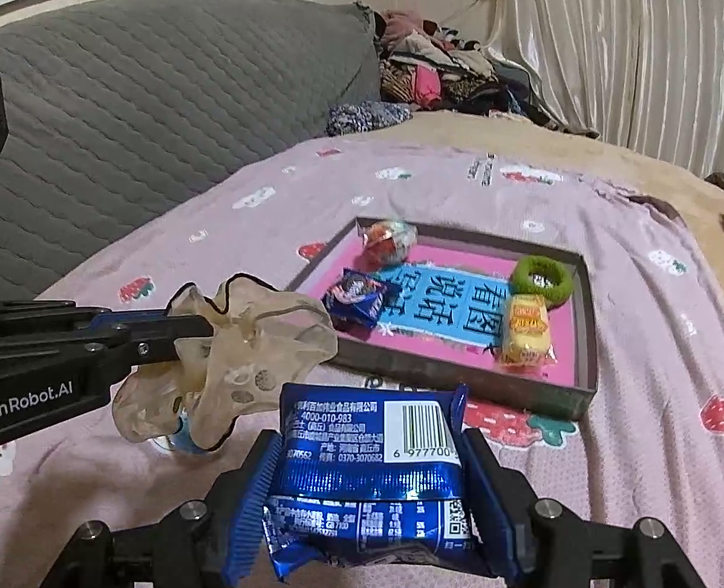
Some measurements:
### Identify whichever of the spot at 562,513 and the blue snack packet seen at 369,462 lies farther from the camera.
The blue snack packet seen at 369,462

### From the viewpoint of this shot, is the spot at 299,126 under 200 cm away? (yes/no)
Yes

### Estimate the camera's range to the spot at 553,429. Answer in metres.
Around 0.251 m

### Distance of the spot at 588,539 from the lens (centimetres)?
Around 5.4 cm

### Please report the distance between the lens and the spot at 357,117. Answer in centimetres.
Around 122.6 cm

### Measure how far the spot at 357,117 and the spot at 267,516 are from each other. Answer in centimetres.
Around 133.5 cm

